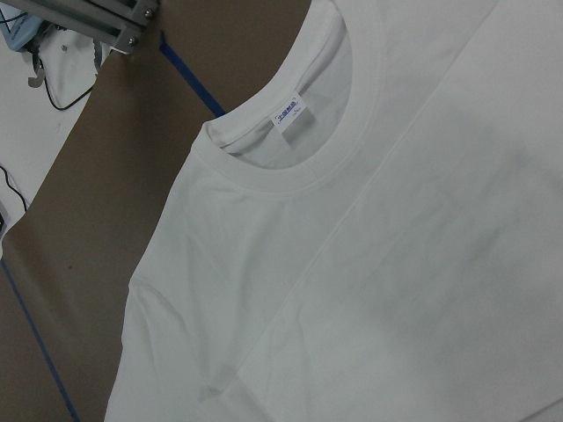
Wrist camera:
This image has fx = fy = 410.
From the lens, point <341, 72> is about 0.314 meters away.
Point <273, 106> and point <225, 89> are 0.059 meters apart.
The distance of point <268, 139> from point <326, 177> is about 0.064 meters.
From the viewpoint of this photo, point <268, 139> is 0.347 meters away.
The camera is separated from point <415, 329> by 0.283 meters.
The range from the camera to point <176, 64> is 0.403 meters.
